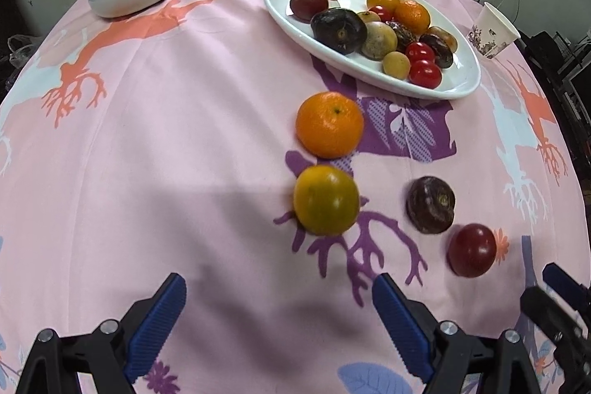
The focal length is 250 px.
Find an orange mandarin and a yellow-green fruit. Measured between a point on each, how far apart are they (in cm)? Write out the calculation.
Orange mandarin: pixel (329, 124), depth ≈ 14.5 cm
Yellow-green fruit: pixel (326, 199), depth ≈ 13.2 cm
Gap in the image plane ≈ 4.6 cm
Depth gap = 14.5 − 13.2 = 1.3 cm
Total distance = √(gap in the image plane² + depth gap²) = √(4.6² + 1.3²) = 4.8 cm
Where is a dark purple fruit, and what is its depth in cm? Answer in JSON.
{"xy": [430, 204], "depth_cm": 14.4}
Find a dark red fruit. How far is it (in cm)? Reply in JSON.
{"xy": [473, 249], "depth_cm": 13.3}
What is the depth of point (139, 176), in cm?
15.6
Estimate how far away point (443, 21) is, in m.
0.220
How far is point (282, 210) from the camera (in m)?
0.159
